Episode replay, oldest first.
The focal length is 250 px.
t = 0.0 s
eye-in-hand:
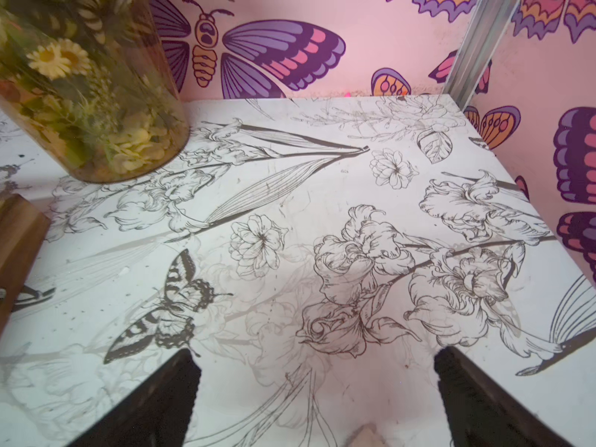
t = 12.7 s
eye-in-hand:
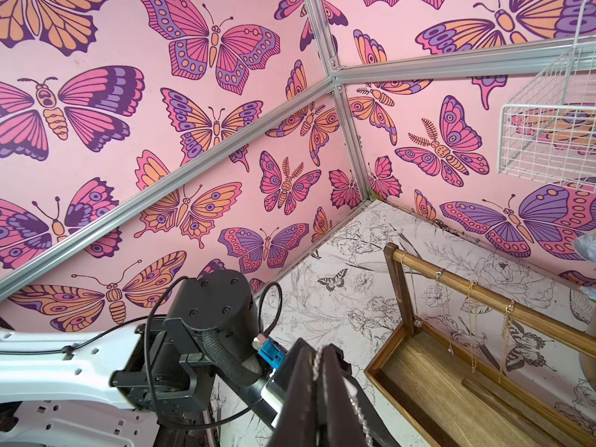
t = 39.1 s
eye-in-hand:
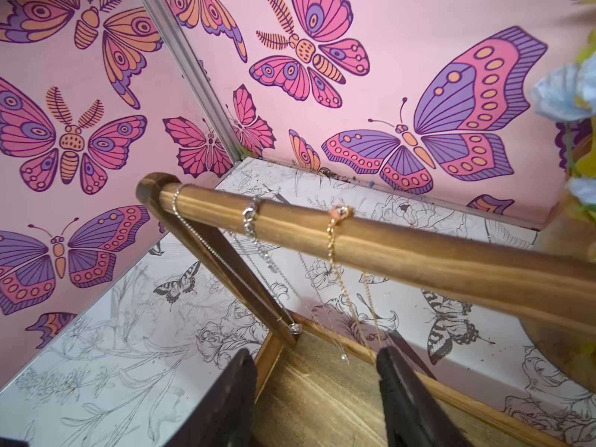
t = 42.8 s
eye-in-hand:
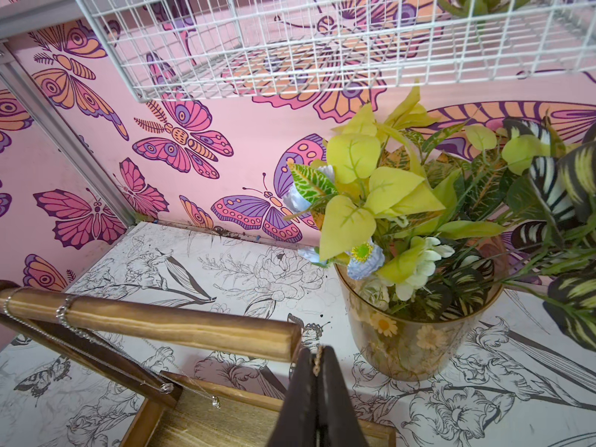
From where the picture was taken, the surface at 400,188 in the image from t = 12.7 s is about 77 cm away.
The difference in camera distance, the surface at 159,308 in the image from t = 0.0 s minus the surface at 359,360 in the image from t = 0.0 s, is 3 cm.
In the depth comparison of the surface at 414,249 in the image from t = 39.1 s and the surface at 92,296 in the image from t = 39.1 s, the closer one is the surface at 414,249 in the image from t = 39.1 s.
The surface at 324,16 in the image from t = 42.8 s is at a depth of 27 cm.
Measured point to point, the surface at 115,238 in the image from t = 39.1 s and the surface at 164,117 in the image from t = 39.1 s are 26 cm apart.
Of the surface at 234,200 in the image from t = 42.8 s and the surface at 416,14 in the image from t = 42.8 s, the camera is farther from the surface at 234,200 in the image from t = 42.8 s.
